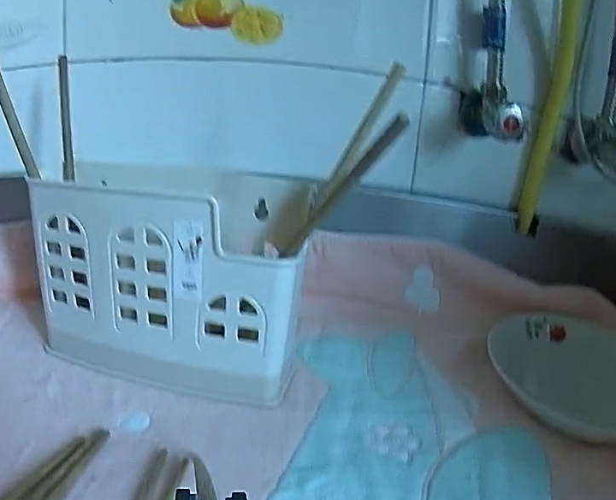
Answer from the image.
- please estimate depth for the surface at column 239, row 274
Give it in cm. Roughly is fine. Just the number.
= 32
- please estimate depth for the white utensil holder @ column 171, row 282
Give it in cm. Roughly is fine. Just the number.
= 32
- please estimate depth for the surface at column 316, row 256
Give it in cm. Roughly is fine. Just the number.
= 48
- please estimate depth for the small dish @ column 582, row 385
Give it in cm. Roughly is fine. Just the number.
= 41
